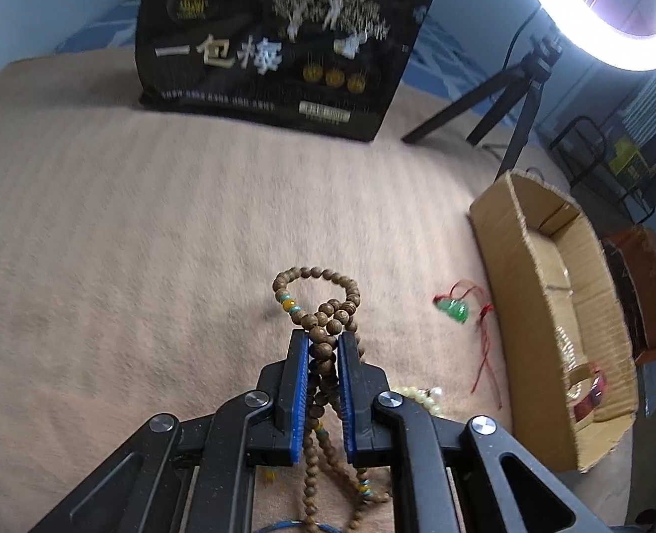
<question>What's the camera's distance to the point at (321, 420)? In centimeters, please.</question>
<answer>15.3 centimetres</answer>
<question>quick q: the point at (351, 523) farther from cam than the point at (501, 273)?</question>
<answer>No</answer>
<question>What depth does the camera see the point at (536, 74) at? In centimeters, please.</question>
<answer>20.2 centimetres</answer>
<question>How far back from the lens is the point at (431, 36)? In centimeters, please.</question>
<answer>71.8 centimetres</answer>
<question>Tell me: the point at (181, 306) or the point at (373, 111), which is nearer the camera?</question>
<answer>The point at (181, 306)</answer>
